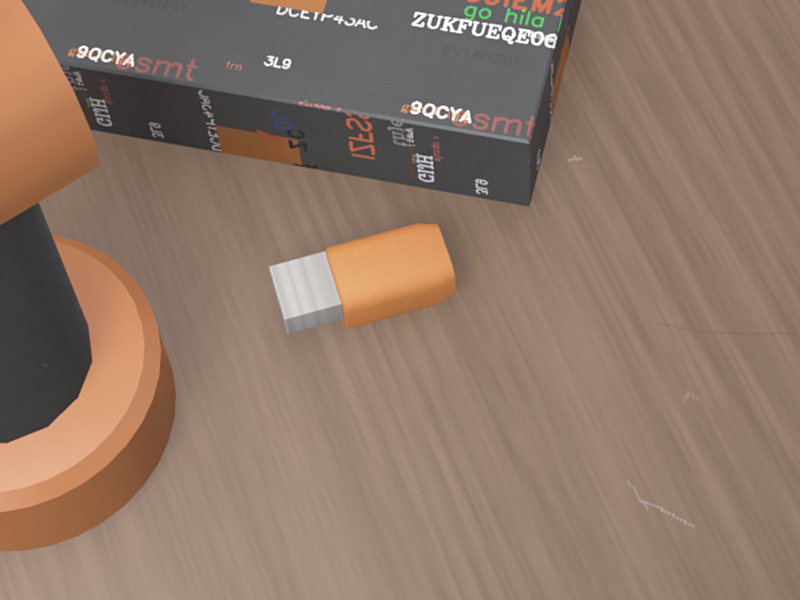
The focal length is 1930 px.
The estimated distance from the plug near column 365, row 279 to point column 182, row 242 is 0.067 m.
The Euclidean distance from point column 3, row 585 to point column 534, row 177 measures 0.201 m.
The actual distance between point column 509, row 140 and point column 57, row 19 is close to 0.148 m.
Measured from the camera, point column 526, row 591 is 0.536 m away.
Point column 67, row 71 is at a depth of 0.597 m.
